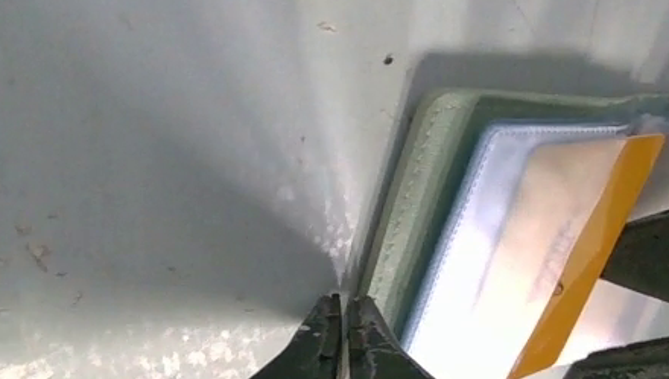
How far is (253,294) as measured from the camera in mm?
134

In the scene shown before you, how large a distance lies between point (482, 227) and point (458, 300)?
0.02m

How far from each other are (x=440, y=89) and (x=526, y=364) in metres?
0.11

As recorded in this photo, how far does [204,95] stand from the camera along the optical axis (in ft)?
0.35

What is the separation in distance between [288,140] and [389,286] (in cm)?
5.3

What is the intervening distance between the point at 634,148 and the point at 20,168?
155 mm

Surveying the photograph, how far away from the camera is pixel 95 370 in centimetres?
12.0

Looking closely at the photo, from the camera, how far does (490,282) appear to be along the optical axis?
6.89 inches

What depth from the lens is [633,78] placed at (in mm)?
177

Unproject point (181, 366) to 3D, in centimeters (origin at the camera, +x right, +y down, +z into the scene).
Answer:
(-3.1, 3.6, 13.2)

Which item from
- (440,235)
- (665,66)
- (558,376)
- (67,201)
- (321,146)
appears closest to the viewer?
(67,201)

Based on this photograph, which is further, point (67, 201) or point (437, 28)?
point (437, 28)

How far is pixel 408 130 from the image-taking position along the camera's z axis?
137 mm

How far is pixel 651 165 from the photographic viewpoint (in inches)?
7.41

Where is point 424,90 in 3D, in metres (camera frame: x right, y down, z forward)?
(0.018, -0.020, 0.135)

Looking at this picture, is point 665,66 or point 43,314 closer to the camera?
point 43,314

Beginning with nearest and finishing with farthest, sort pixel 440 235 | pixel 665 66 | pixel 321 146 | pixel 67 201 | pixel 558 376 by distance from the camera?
pixel 67 201 < pixel 321 146 < pixel 440 235 < pixel 665 66 < pixel 558 376

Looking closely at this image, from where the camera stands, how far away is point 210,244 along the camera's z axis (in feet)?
0.40

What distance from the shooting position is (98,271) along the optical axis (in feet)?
0.36

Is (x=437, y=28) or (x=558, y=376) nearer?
(x=437, y=28)

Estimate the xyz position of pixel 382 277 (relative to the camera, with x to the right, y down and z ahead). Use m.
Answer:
(0.011, 0.021, 0.153)

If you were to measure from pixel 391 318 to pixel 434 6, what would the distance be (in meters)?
0.08

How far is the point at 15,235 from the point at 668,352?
127 mm
